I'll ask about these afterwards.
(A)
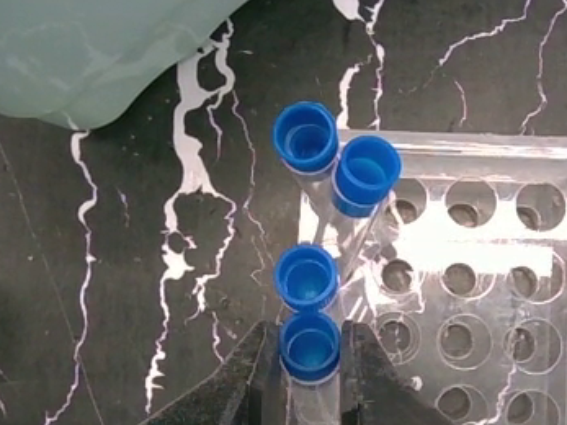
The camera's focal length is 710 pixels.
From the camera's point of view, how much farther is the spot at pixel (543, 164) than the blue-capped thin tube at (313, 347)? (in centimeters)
8 cm
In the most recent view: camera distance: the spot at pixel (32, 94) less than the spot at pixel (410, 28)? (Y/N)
Y
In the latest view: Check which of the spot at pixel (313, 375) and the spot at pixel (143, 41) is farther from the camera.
the spot at pixel (143, 41)
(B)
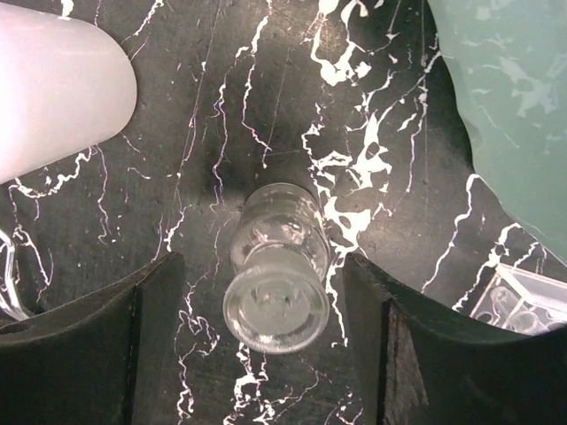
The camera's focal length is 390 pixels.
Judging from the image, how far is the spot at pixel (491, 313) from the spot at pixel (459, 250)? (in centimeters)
5 cm
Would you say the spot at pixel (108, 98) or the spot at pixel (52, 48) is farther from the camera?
the spot at pixel (108, 98)
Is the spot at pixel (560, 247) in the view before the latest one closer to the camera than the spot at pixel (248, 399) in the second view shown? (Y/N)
Y
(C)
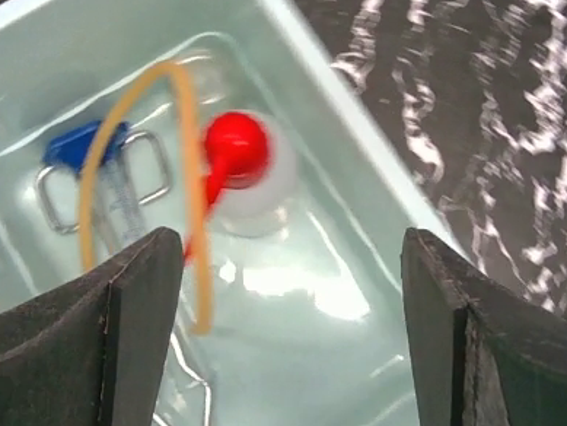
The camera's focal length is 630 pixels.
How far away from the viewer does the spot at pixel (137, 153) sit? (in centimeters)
43 cm
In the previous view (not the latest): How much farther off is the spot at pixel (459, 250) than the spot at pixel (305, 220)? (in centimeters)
5 cm
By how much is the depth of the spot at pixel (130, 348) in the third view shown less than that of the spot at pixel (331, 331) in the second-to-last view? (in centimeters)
14 cm
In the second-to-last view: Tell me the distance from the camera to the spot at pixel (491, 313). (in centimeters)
24 cm
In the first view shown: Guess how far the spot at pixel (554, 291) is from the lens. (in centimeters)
21 cm
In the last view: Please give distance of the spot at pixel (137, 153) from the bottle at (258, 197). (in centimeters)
16 cm
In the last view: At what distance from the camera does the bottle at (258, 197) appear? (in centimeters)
30 cm
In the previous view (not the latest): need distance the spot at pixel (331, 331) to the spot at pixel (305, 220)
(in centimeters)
11 cm
